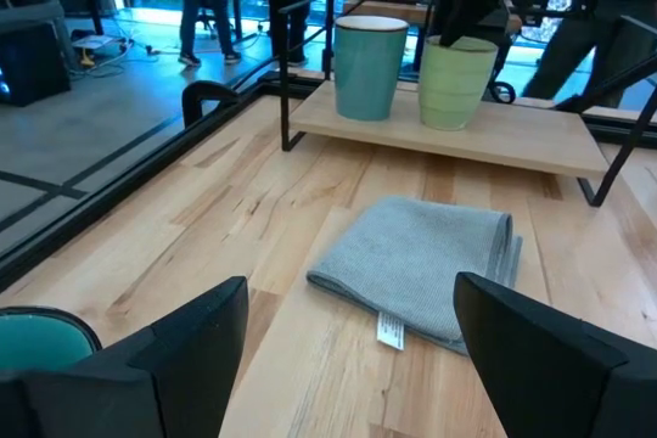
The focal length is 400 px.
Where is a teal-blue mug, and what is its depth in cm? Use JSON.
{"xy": [370, 40], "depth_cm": 46.7}
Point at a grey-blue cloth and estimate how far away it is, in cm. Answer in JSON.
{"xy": [415, 241], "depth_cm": 37.6}
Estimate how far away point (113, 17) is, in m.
4.675
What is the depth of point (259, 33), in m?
4.795
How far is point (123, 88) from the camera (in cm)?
324.0
